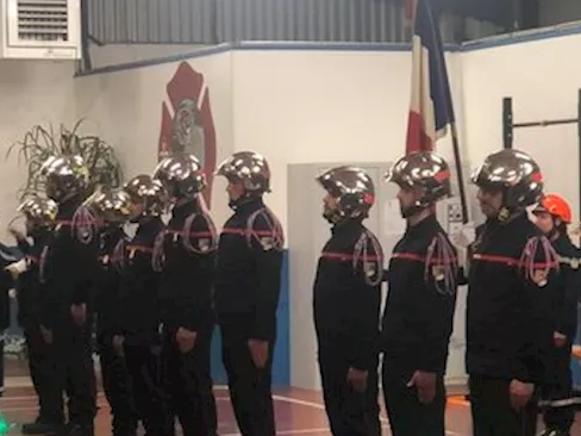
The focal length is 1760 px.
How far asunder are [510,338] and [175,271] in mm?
3219

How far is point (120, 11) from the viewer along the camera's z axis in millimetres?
20794

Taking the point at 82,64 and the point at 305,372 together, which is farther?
the point at 82,64

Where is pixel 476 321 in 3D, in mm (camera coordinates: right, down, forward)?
(874, 484, 8264)

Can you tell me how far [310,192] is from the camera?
53.5ft

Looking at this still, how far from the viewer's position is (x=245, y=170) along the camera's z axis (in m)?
10.3

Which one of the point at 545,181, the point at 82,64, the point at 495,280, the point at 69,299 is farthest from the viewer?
the point at 82,64

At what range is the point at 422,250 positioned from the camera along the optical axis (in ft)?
28.5

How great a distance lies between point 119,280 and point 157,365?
66 cm

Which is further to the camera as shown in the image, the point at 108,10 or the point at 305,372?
the point at 108,10

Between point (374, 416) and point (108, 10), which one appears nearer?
point (374, 416)

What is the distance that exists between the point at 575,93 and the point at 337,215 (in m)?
6.85

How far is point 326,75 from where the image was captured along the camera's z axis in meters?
17.1

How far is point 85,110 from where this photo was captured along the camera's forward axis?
2048 centimetres

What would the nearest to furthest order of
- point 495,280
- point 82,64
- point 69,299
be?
point 495,280 < point 69,299 < point 82,64

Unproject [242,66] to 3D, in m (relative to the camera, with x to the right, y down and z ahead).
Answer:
(-0.46, -1.44, 16.69)

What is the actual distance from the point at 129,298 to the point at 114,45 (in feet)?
31.7

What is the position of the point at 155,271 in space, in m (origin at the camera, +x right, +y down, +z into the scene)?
(-0.87, 0.34, 11.30)

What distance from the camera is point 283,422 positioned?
549 inches

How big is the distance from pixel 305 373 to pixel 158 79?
12.4 feet

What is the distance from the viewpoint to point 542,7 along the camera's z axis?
2170cm

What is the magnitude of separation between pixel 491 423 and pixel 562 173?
8057 millimetres

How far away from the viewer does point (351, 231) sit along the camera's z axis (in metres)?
9.27
